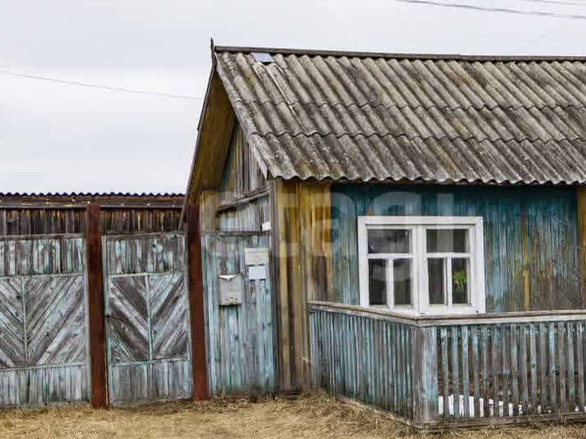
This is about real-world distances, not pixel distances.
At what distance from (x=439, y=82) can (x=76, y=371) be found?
303 inches

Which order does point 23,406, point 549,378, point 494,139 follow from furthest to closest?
point 494,139 → point 23,406 → point 549,378

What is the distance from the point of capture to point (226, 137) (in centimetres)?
1811

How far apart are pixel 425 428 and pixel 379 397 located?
3.74ft

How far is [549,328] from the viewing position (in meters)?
11.0

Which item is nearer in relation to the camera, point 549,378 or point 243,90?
point 549,378

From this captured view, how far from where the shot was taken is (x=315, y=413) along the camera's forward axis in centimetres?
1221

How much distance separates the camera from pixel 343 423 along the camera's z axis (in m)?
11.4

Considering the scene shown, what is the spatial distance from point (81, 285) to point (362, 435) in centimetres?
423

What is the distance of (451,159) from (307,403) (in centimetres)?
400

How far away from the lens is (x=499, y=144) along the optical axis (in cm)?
1554

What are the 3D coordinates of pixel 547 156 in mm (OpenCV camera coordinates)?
(3560, -877, 15334)

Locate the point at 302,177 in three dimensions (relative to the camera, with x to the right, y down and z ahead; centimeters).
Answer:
(12, -53, 1382)

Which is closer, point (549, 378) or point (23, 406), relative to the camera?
point (549, 378)

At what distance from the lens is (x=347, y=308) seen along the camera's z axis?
12739 mm

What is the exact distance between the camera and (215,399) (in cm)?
1354

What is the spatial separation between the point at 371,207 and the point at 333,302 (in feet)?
4.65

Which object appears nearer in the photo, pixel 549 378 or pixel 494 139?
pixel 549 378

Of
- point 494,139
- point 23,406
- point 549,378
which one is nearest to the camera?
point 549,378

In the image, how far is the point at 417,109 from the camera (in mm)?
16254

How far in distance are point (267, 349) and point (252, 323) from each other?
386mm

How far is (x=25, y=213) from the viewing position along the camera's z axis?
899 inches

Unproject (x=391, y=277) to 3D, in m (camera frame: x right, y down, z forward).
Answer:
(1.33, 0.78, 14.77)
